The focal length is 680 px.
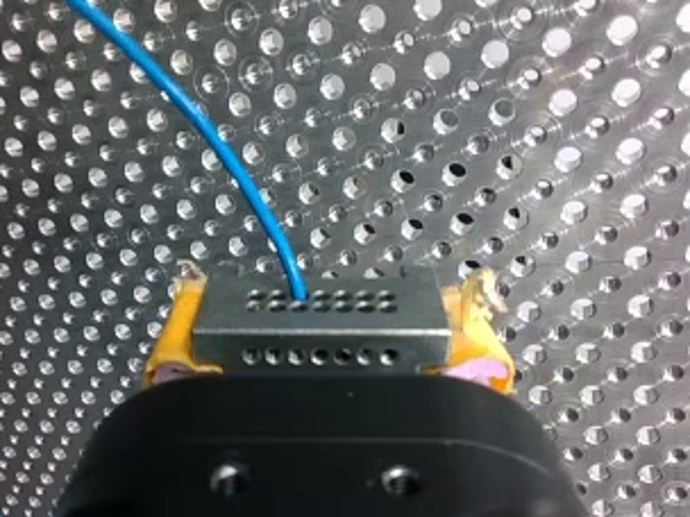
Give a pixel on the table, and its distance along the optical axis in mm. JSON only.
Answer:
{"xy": [632, 214], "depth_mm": 244}

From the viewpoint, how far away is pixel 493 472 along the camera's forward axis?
0.246ft

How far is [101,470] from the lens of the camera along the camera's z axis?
0.077 m

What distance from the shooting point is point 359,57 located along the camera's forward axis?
248 mm

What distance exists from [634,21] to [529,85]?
3.6cm

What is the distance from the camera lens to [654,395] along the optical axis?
27.3 centimetres

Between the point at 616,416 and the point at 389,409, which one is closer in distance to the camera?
the point at 389,409

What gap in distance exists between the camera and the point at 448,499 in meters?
0.072

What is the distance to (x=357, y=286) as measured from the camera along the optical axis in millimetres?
125

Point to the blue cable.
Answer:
[214, 132]

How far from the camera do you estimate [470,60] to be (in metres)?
0.237

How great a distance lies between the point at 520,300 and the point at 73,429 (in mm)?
267

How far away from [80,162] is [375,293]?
0.226 m

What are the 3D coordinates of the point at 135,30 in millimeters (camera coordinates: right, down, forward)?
(-83, -90, 267)

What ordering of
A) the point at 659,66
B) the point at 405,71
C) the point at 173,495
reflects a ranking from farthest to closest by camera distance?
the point at 405,71 > the point at 659,66 > the point at 173,495

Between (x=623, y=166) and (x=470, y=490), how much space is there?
0.193 metres

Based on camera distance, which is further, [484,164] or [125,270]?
[125,270]

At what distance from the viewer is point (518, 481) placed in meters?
0.074

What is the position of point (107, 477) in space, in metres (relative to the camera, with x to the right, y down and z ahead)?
(-0.026, 0.024, 0.075)

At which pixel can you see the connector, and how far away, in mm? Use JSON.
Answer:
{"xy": [321, 320], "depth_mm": 116}
